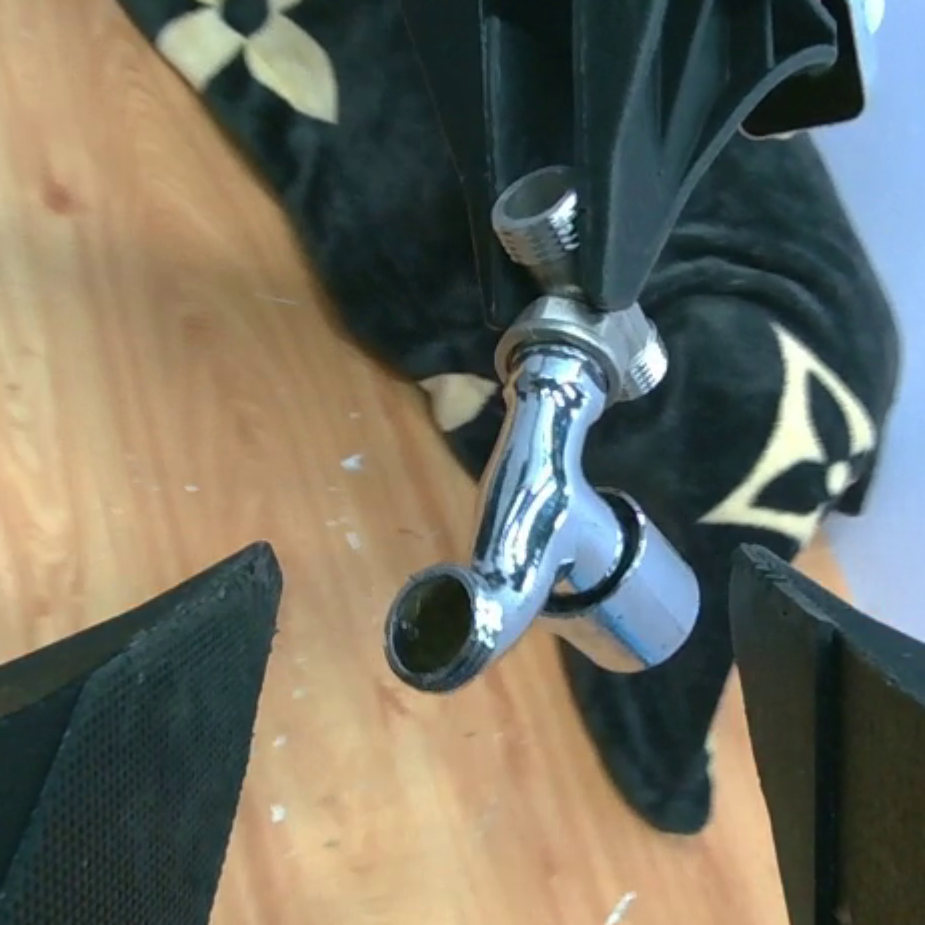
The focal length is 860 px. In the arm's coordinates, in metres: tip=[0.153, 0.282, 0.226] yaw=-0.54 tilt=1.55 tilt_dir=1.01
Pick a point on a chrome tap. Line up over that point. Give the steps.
Chrome tap: at (581, 567)
Going straight down, the gripper lands at: (506, 566)
Error right in the image ≈ 0.013 m
Error up in the image ≈ 0.003 m
Image right, in the arm's axes = (cos(yaw), sin(yaw)) = (cos(-0.54), sin(-0.54)) = (0.858, -0.514)
Image up, in the arm's axes = (-sin(yaw), cos(yaw)) = (0.514, 0.858)
Move = error right × image right + error up × image up = 0.013 × (0.858, -0.514) + 0.003 × (0.514, 0.858) = (0.013, -0.004) m
Goal = tip + move = (0.153, 0.282) + (0.013, -0.004) = (0.166, 0.278) m
Length of the move = √(0.013² + (-0.004)²) = 0.014 m
Lined up already (within 0.02 m)? 0.014 < 0.02, so yes
